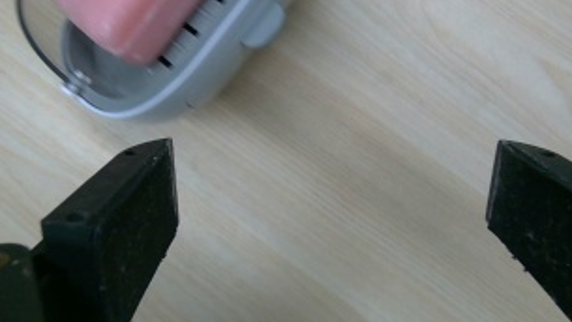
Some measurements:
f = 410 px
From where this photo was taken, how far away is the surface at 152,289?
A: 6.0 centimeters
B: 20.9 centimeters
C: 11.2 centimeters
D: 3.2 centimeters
B
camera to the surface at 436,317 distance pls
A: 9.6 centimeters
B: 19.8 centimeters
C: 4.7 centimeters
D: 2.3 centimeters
B
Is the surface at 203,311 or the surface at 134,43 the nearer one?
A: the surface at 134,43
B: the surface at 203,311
A
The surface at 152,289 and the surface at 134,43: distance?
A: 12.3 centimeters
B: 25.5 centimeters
A
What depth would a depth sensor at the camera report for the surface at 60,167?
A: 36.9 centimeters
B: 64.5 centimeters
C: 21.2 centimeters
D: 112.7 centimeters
C
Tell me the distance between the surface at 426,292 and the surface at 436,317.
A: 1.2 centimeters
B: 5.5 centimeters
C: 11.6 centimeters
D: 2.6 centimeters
A
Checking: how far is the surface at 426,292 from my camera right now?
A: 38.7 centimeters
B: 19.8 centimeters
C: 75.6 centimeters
B
